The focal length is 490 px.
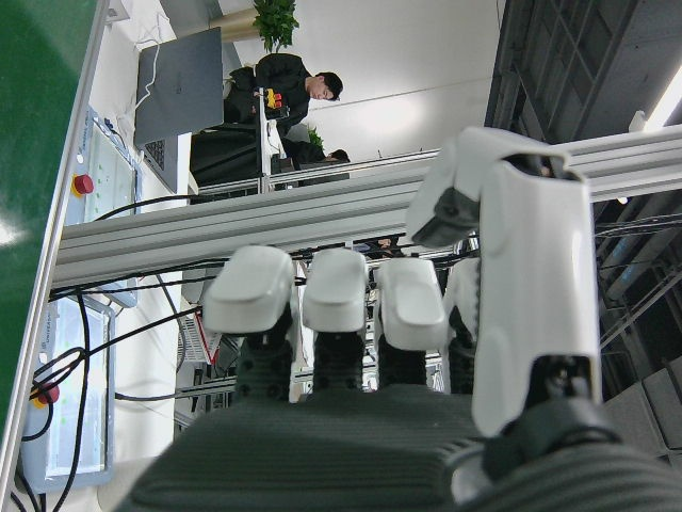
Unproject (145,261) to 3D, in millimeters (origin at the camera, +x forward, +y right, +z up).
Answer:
(516, -206, -2)

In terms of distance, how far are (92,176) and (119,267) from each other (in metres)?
0.354

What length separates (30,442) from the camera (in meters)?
0.613

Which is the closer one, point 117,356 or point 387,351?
point 387,351

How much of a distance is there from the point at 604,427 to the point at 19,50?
1.439ft

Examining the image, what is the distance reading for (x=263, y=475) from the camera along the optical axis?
3.66 inches

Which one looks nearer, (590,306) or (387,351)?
(590,306)

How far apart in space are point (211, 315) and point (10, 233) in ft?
0.833

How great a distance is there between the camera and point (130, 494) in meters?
0.093

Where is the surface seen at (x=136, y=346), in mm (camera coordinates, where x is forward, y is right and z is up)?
(1032, -429, -181)

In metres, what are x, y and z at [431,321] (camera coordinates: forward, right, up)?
(0.172, 0.031, -0.022)

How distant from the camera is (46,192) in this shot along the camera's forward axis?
372 mm

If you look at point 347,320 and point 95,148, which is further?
point 95,148

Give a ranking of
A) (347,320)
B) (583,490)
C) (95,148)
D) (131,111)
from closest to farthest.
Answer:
(583,490) < (347,320) < (95,148) < (131,111)

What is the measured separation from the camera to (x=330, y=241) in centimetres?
51.7

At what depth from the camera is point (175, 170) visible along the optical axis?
1.397 meters

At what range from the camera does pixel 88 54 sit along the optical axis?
47.4 centimetres

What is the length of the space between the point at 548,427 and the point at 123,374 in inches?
39.41

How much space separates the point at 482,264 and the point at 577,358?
0.027m

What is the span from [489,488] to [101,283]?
0.539 meters

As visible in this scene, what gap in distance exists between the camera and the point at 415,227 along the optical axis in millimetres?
152

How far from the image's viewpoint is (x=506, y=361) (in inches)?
3.94

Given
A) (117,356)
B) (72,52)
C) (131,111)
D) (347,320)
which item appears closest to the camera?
(347,320)
